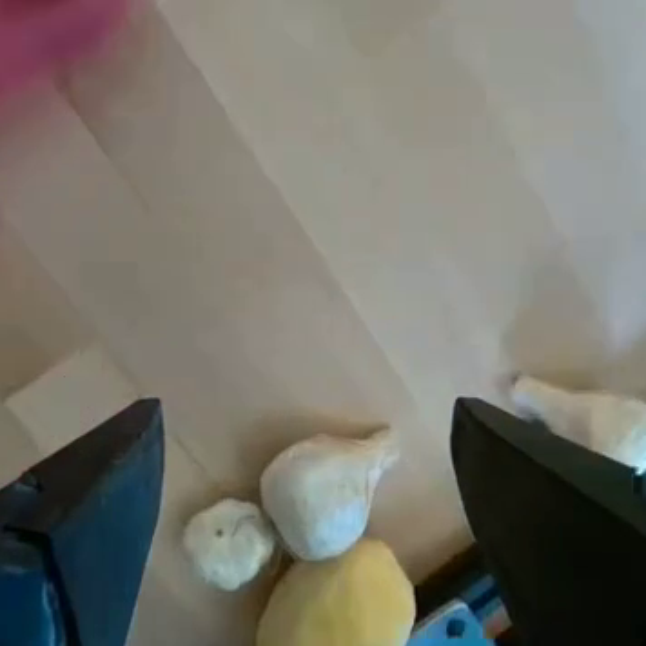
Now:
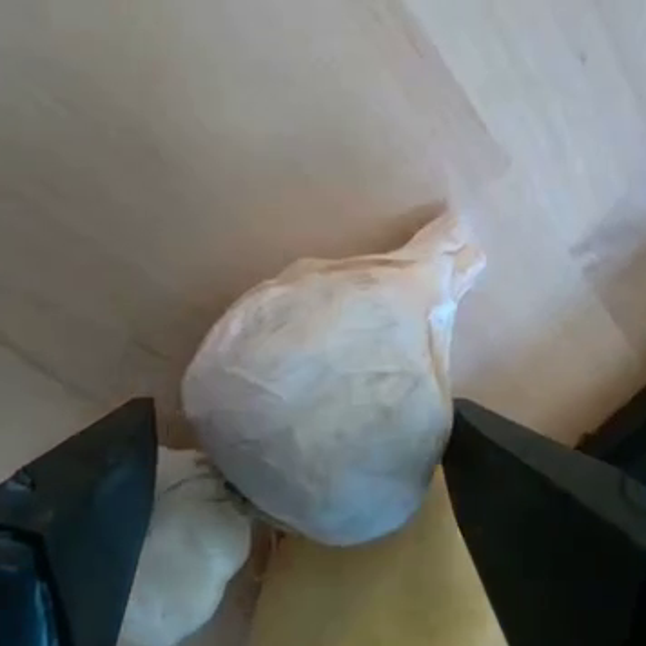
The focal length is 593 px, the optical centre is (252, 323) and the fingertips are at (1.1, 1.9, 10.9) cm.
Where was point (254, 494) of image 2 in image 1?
[282, 525]
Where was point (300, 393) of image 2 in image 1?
[309, 489]
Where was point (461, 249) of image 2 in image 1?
[390, 446]
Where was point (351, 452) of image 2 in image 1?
[326, 517]
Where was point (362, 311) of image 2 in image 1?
[342, 461]
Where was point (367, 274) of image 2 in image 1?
[348, 447]
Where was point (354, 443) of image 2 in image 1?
[328, 514]
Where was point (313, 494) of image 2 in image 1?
[305, 530]
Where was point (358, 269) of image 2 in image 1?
[345, 444]
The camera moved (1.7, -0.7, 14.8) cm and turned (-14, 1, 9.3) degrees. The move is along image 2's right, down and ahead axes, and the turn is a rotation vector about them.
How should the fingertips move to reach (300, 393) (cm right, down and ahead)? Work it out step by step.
Match in image 1: (309, 489)
Lens distortion: small
Without the rotation = (309, 489) rotated by (14, -1, -9.3) degrees = (310, 330)
Parallax in y = 330 - 393 = -63 px
Pixels from centre = 330 - 323 = 7 px
Depth = (focal length × move down - pixels from centre × move ahead) / parallax = (593 × (-0.7) - 7 × 14.8) / (-63) = (-415.1 - 103.6) / (-63) = -518.7 / (-63) = 8.2 cm
Right of the camera = (x - centre x) × depth / focal length = (300 - 252) × 8.2 / 593 = 0.7 cm
Down from the camera = (y - centre y) × depth / focal length = (393 - 323) × 8.2 / 593 = 1.0 cm
From the fingertips = (right, down, depth) - fingertips = (0.7, 1.0, 8.2) - (1.1, 1.9, 10.9) = (-0.4, -0.9, -2.7) cm
Between the fingers? maybe
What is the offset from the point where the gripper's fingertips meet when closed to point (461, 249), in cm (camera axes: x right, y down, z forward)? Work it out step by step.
Match in image 1: (390, 446)
Lens distortion: small
Without the rotation = (390, 446) rotated by (14, -1, -9.3) degrees = (383, 277)
Parallax in x = 383 - 461 = -78 px
Pixels from centre = 383 - 252 = 131 px
Depth = (focal length × move right - pixels from centre × move ahead) / parallax = (593 × 1.7 - 131 × 14.8) / (-78) = (1008.1 - 1938.8) / (-78) = -930.7 / (-78) = 11.9 cm
Right of the camera = (x - centre x) × depth / focal length = (461 - 252) × 11.9 / 593 = 4.2 cm
Down from the camera = (y - centre y) × depth / focal length = (249 - 323) × 11.9 / 593 = -1.5 cm
From the fingertips = (right, down, depth) - fingertips = (4.2, -1.5, 11.9) - (1.1, 1.9, 10.9) = (3.1, -3.4, 1.0) cm
Between the fingers? no
